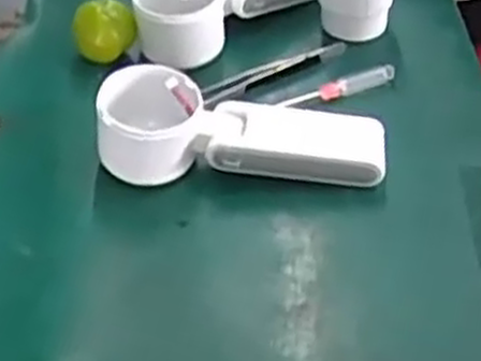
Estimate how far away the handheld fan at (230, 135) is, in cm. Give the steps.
Edge pixels: (96, 124), (382, 124)
Real size ≈ 17.0 cm
Size in the image = 382 − 96 = 286 px
Focal length ≈ 860 px
Distance = focal length × real size ÷ size in the image = 860 × 17.0 ÷ 286 = 51.1 cm
